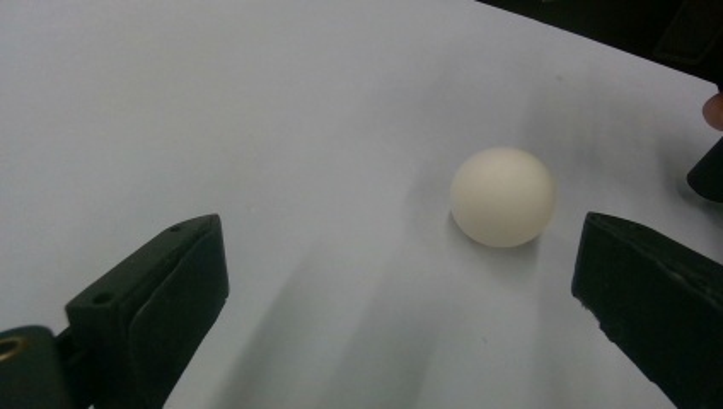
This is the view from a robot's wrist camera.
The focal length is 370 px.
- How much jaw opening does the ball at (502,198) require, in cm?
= 3.7
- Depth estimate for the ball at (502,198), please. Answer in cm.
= 13.5
